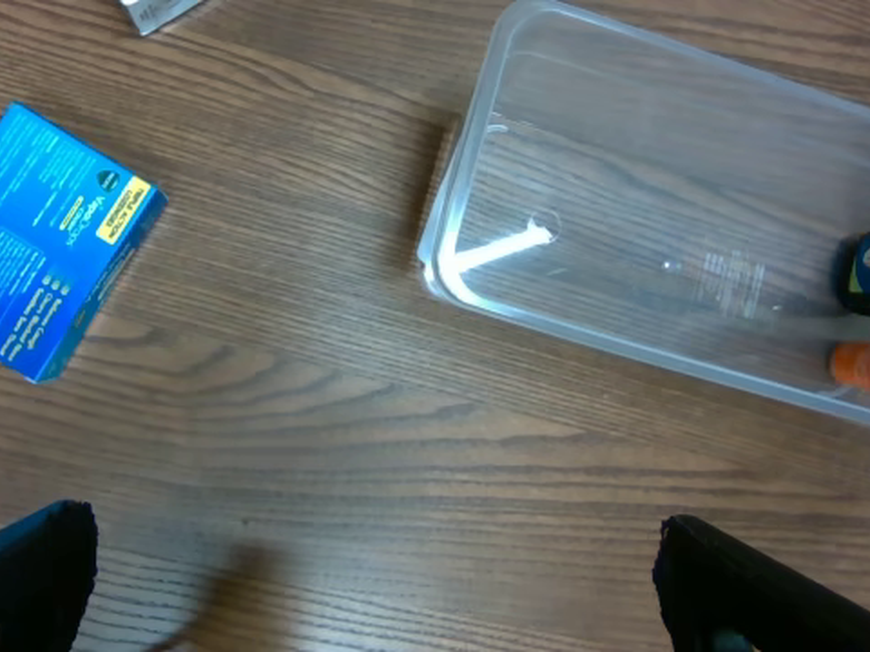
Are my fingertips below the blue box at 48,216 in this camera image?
yes

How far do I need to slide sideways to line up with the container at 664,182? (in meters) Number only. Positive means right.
0.175

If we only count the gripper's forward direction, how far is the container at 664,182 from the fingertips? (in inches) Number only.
11.2

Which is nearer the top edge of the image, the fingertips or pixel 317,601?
the fingertips

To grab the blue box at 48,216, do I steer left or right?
left

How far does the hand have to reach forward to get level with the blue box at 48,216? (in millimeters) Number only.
205

